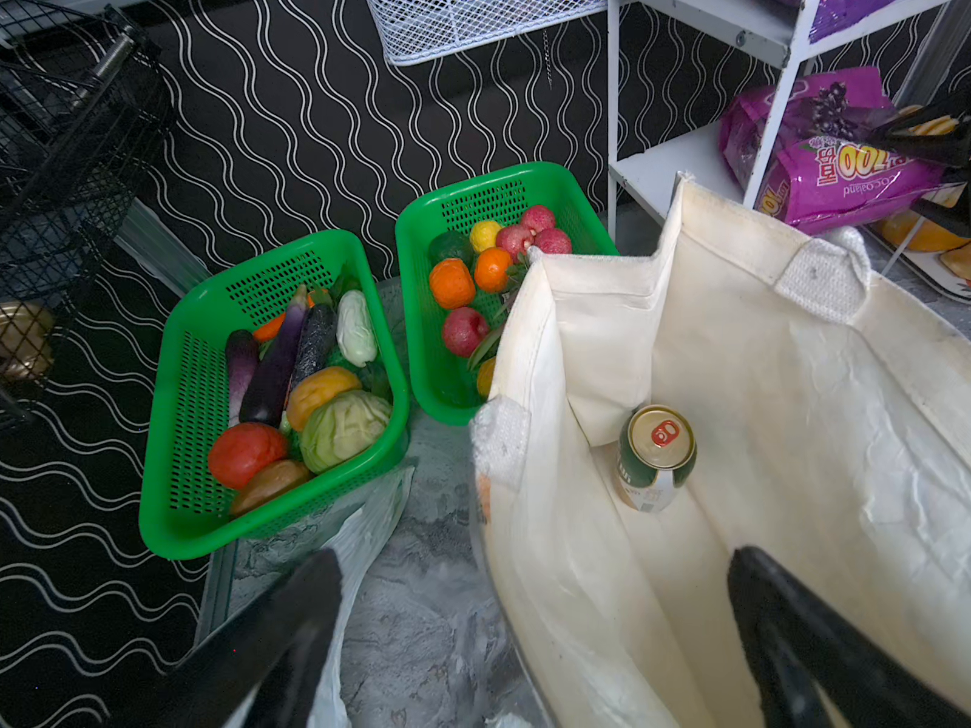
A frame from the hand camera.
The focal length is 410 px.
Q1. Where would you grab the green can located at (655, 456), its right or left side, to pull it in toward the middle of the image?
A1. left

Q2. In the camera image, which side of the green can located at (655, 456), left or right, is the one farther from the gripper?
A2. right

